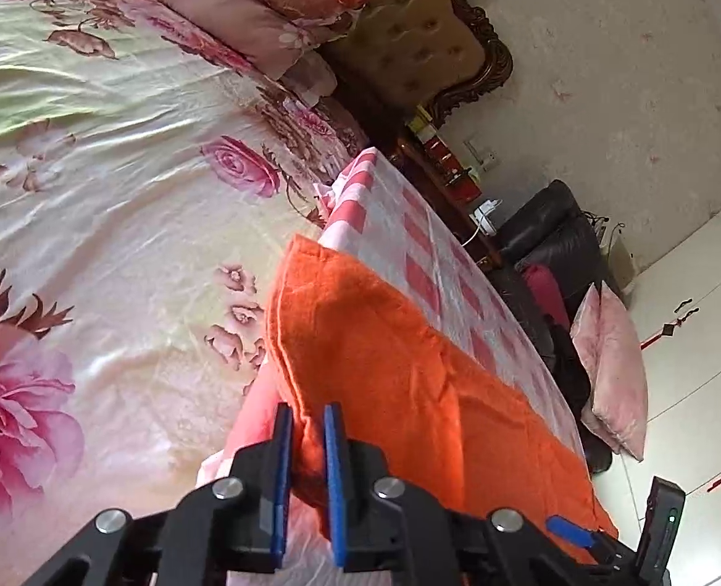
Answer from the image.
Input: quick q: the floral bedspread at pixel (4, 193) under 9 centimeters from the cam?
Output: No.
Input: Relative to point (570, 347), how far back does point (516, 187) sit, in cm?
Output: 44.2 centimeters.
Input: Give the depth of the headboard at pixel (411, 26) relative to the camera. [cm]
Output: 116.9 centimeters.
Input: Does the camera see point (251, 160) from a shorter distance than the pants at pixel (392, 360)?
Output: No.
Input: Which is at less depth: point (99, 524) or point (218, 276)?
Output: Point (99, 524).
